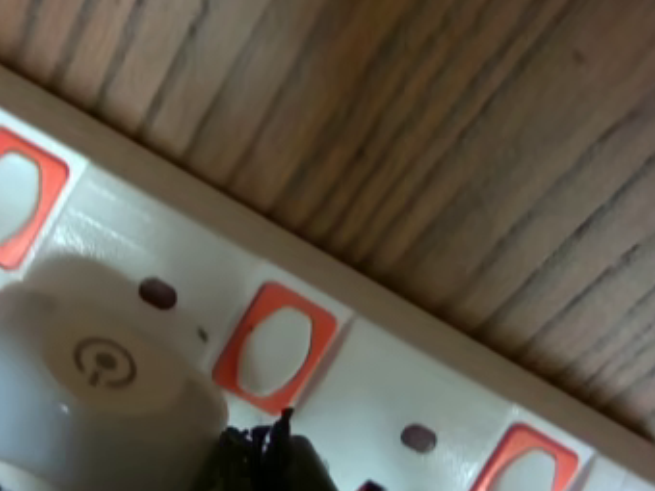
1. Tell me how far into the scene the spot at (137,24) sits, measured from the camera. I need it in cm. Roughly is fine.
The depth is 11 cm.
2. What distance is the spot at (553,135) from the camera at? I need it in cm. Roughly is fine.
Somewhere near 12 cm.
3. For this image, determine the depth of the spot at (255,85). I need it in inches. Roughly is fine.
Somewhere near 5 in.
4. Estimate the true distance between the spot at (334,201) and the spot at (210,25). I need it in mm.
~40 mm
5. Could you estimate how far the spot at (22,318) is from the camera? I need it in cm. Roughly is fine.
Somewhere near 9 cm.
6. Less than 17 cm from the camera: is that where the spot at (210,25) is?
yes
